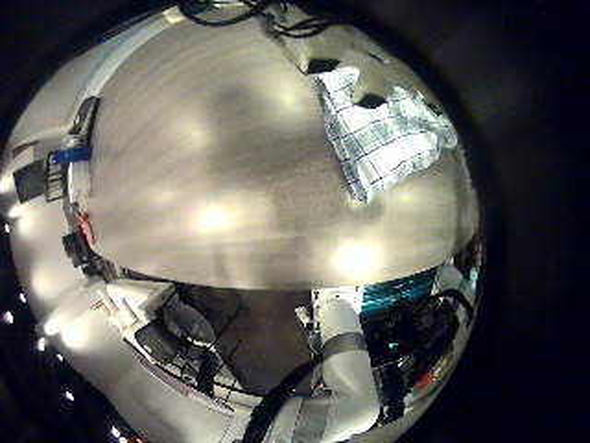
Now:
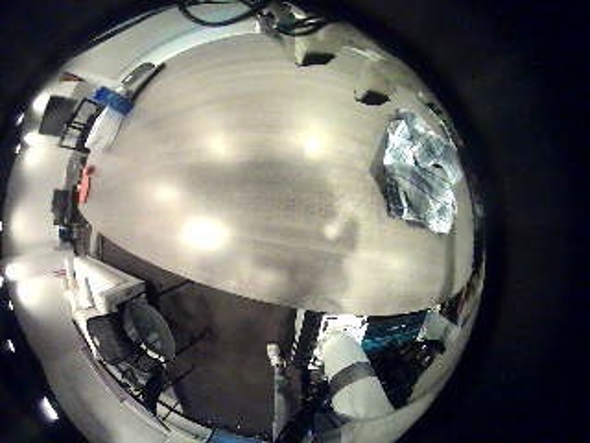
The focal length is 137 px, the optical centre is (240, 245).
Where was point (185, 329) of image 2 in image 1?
[220, 312]
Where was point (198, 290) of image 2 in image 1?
hidden
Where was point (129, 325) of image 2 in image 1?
[172, 324]
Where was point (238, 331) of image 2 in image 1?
[266, 301]
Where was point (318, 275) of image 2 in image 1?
[278, 262]
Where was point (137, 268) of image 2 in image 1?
hidden
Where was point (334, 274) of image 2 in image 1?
[293, 257]
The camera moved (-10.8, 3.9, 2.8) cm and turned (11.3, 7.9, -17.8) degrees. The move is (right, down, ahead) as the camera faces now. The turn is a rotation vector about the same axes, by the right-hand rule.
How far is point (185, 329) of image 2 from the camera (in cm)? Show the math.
Same point in image 1: (220, 312)
Lens distortion: too large to triangulate
Depth by eye ≈ 125.1 cm
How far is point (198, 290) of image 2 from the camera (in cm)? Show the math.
Same point in image 1: hidden, so can't triangulate
Depth by eye ≈ 115.4 cm
